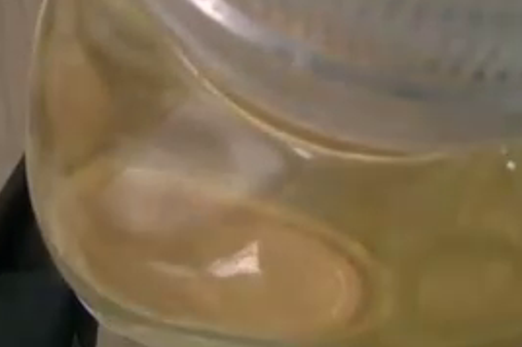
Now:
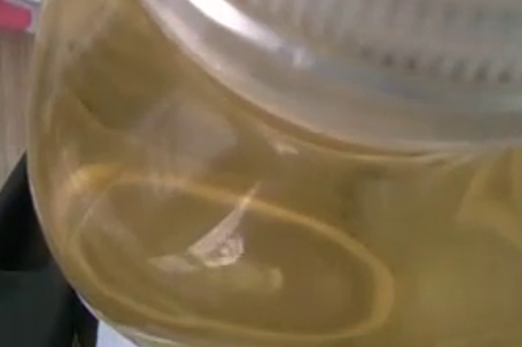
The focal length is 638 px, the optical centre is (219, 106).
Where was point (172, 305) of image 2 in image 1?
moved
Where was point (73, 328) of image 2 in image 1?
on the gripper
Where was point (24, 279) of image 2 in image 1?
on the gripper
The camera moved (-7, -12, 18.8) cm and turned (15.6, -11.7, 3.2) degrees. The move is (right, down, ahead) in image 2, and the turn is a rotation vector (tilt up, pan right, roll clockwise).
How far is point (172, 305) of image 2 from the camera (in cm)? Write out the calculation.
In image 1: it moved, so can't triangulate
Depth ≈ 7.2 cm
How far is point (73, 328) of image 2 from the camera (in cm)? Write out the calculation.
In image 1: it moves with the camera, so can't triangulate
Depth ≈ 7.8 cm
